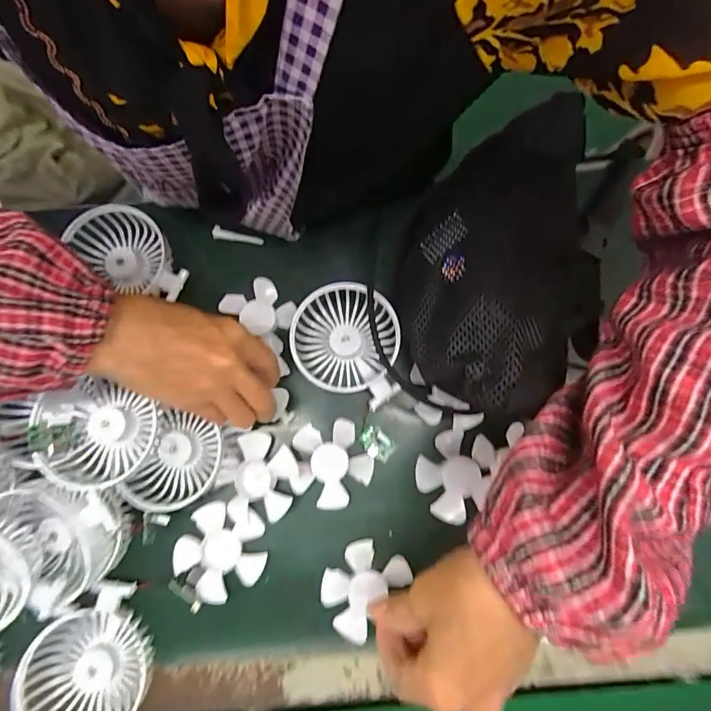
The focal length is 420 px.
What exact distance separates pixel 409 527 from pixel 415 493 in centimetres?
2.8

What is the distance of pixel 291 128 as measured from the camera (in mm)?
250

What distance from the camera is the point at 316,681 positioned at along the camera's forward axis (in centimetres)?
33.0

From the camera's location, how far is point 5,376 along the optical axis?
0.214 m

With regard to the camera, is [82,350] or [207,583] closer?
[82,350]

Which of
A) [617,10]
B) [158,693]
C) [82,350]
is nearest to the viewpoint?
[617,10]

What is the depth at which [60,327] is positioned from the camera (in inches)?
8.71

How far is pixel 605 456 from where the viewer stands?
17.8 centimetres

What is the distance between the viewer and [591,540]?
0.177 meters

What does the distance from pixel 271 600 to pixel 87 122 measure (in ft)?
1.148

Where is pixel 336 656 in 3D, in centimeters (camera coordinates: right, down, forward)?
(-1.5, 24.0, 33.3)

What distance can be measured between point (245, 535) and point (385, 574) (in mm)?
117

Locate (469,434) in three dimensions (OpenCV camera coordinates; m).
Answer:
(0.097, 0.067, 0.355)

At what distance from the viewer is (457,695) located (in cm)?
20.0

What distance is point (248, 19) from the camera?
0.181m

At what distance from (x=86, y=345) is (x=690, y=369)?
29.9 cm

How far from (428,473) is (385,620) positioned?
0.118 meters

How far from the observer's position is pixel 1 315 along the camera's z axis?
204 millimetres

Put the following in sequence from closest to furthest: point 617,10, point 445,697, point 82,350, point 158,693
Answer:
point 617,10 < point 445,697 < point 82,350 < point 158,693

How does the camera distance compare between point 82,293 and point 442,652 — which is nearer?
point 442,652

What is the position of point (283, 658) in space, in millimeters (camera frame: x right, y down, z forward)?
(-58, 240, 332)

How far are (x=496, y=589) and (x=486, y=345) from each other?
13.8 centimetres

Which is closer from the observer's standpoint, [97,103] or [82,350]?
[97,103]
